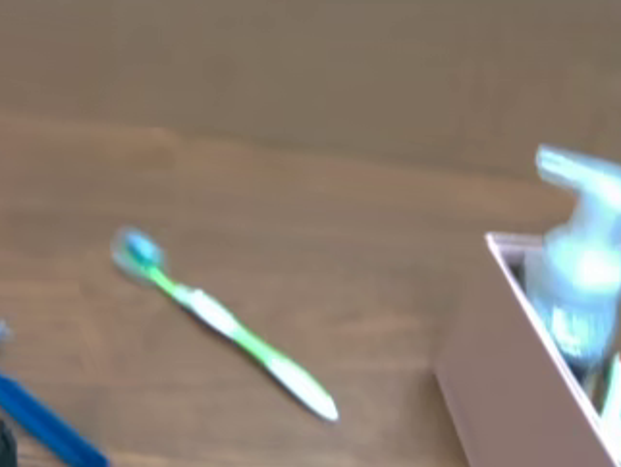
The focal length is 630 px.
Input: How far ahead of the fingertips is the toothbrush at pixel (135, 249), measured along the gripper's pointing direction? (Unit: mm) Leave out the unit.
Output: 322
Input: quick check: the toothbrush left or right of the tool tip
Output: left
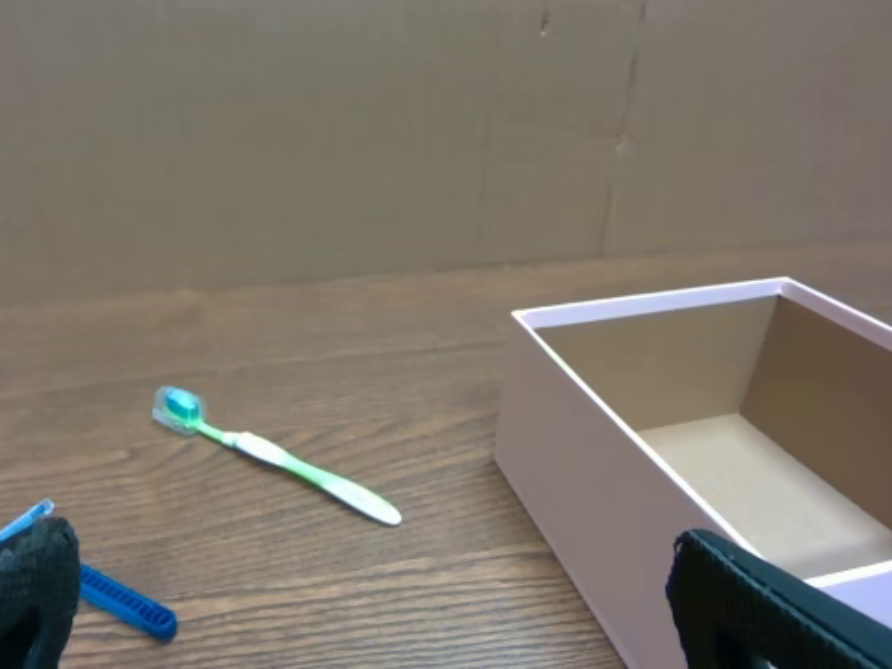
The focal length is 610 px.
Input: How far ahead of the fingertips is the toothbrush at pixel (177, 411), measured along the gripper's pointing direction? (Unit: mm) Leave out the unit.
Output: 261
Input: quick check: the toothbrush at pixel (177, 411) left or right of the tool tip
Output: left
